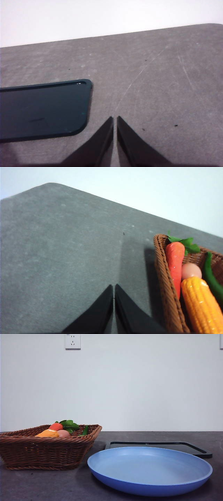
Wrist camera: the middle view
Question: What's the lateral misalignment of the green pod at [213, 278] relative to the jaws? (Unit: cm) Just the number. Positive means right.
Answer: 21.8

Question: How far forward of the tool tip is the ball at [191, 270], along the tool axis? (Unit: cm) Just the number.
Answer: 18.3

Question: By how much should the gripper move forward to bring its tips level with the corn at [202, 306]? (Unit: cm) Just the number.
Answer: 8.9

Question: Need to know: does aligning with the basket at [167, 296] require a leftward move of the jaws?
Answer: no

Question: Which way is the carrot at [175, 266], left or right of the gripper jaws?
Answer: right

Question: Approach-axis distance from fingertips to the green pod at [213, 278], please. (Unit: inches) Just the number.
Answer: 8.0

